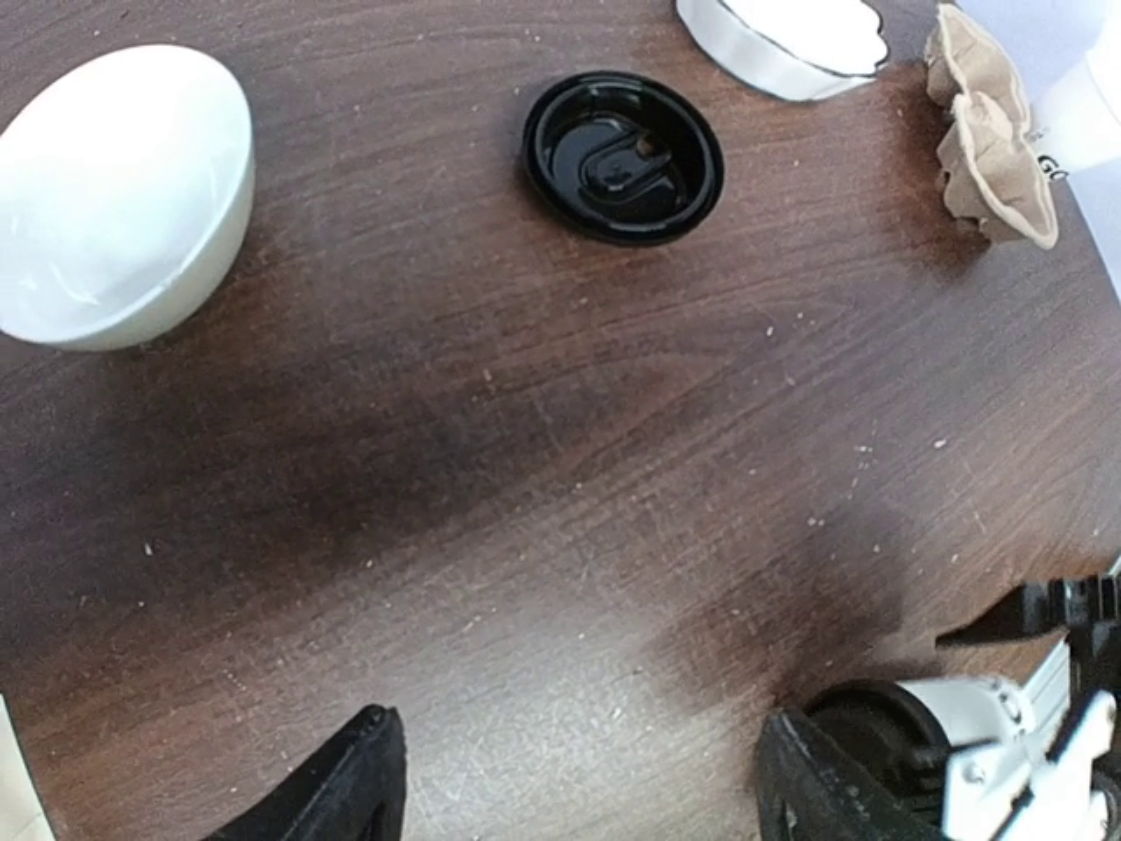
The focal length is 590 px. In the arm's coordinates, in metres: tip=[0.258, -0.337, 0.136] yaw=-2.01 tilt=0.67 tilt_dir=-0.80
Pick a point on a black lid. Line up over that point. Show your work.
Black lid: pixel (620, 156)
Going straight down, the gripper lands at: (492, 639)
Error right in the image ~ 0.049 m
Error up in the image ~ 0.208 m
Image right, in the arm's axes = (cos(yaw), sin(yaw)) = (cos(-2.01), sin(-2.01)) = (-0.425, -0.905)
Image up, in the arm's axes = (-sin(yaw), cos(yaw)) = (0.905, -0.425)
Move = error right * image right + error up * image up = 0.049 * (-0.425, -0.905) + 0.208 * (0.905, -0.425) = (0.167, -0.133) m
Target = tip + move = (0.258, -0.337) + (0.167, -0.133) = (0.425, -0.470) m
Length of the move = sqrt(0.167**2 + (-0.133)**2) = 0.213 m
Already lined up (within 0.02 m)? 0.213 >= 0.02, so no
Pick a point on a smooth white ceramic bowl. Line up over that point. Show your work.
Smooth white ceramic bowl: pixel (126, 165)
Going straight down, the gripper lands at: (492, 639)
Error right in the image ~ -0.164 m
Error up in the image ~ 0.174 m
Image right, in the arm's axes = (cos(yaw), sin(yaw)) = (cos(-2.01), sin(-2.01)) = (-0.425, -0.905)
Image up, in the arm's axes = (-sin(yaw), cos(yaw)) = (0.905, -0.425)
Move = error right * image right + error up * image up = -0.164 * (-0.425, -0.905) + 0.174 * (0.905, -0.425) = (0.227, 0.074) m
Target = tip + move = (0.258, -0.337) + (0.227, 0.074) = (0.485, -0.263) m
Length of the move = sqrt(0.227**2 + 0.074**2) = 0.239 m
Already lined up (within 0.02 m)? 0.239 >= 0.02, so no
